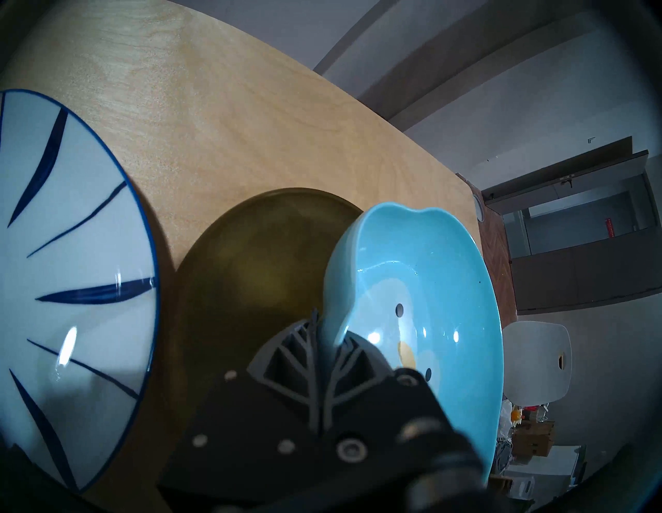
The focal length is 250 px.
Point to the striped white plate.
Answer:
(72,272)

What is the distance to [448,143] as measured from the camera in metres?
1.85

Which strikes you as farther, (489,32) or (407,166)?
(489,32)

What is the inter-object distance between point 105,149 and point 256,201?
3.52 inches

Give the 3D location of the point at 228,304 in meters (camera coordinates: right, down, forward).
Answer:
(-0.059, 0.031, 0.150)

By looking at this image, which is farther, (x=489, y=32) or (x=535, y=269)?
(x=535, y=269)

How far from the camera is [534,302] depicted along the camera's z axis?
291.0 centimetres

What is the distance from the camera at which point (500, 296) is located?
2.78m

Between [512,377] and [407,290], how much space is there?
4.712 feet

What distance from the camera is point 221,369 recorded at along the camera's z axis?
0.14m

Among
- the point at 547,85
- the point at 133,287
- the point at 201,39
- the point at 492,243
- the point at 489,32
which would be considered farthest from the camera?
the point at 492,243

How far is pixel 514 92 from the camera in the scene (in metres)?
1.31

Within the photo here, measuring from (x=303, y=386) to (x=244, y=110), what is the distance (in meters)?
0.21

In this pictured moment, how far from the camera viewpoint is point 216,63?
0.19 metres

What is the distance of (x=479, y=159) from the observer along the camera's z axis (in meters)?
2.05

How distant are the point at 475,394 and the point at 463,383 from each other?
0.01m

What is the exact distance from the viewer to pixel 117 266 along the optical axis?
107 millimetres

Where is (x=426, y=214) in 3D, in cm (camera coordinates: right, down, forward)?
(7.4, -2.9, 18.2)
